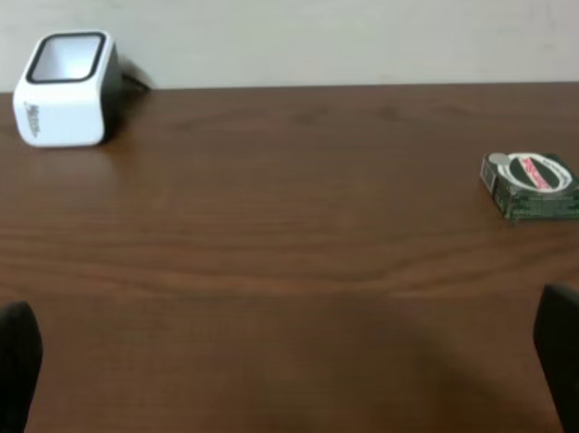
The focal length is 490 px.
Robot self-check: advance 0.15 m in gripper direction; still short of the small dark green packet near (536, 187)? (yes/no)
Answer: Yes
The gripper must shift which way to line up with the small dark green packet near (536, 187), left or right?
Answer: Right
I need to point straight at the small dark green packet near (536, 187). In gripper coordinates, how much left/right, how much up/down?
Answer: Right by 0.198 m and down by 0.102 m
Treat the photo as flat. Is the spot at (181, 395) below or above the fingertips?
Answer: Below
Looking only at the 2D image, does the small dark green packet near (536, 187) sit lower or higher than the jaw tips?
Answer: Higher
